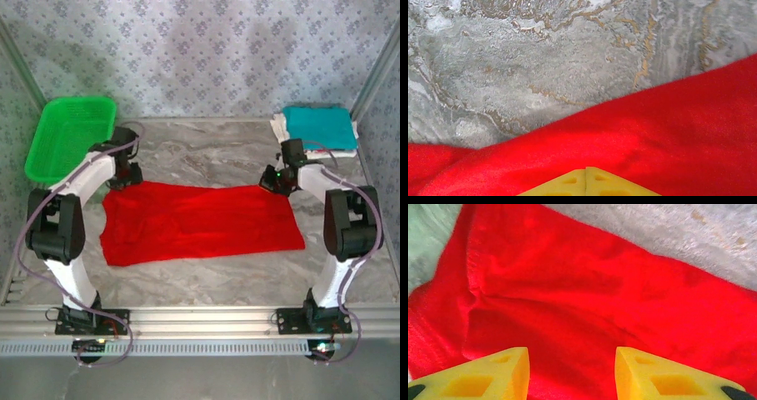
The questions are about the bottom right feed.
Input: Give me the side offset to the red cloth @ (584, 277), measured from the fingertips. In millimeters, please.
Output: Right: 8mm.
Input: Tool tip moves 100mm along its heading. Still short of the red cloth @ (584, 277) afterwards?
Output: No.
